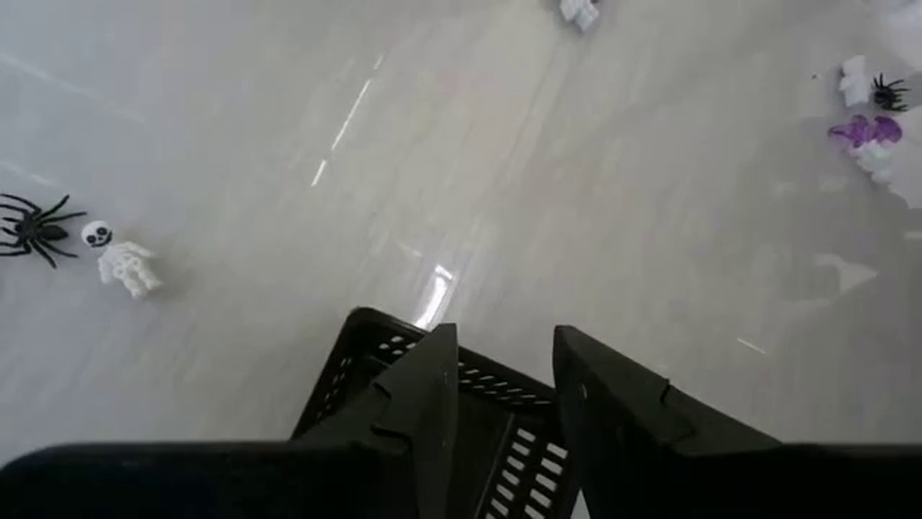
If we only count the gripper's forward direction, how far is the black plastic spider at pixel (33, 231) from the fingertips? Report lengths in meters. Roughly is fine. 0.08 meters.
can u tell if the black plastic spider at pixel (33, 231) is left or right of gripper Left.
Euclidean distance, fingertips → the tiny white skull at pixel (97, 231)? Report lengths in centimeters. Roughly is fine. 18 centimeters.
